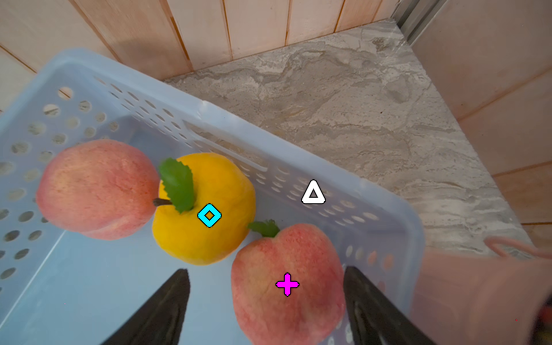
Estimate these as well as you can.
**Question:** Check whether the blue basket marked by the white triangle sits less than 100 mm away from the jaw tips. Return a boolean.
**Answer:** True

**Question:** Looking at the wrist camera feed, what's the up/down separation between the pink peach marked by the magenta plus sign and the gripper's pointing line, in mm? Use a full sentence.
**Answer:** In the wrist camera image, the vertical offset of the pink peach marked by the magenta plus sign from the gripper's pointing line is 15 mm down.

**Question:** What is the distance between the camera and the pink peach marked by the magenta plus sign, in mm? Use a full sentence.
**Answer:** The range from the camera to the pink peach marked by the magenta plus sign is 110 mm.

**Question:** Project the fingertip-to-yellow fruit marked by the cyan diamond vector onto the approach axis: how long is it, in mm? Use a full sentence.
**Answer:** The gripper's remaining advance to be level with the yellow fruit marked by the cyan diamond is 31 mm.

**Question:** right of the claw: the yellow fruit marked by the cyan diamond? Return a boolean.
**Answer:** False

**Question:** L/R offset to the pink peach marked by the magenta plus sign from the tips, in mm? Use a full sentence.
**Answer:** Relative to the jaws, the side-to-side position of the pink peach marked by the magenta plus sign is 12 mm right.

